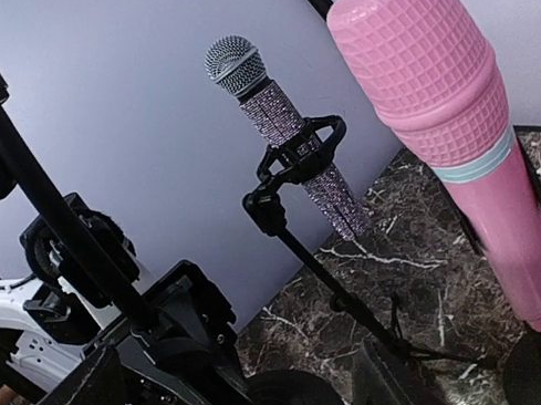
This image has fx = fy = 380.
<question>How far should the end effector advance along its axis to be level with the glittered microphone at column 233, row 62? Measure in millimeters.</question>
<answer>265</answer>
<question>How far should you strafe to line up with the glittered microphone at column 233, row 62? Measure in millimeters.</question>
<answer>4 left</answer>
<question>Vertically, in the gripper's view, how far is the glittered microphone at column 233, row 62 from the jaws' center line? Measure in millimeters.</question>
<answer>37 up</answer>
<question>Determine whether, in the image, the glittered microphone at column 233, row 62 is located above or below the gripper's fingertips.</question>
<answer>above</answer>
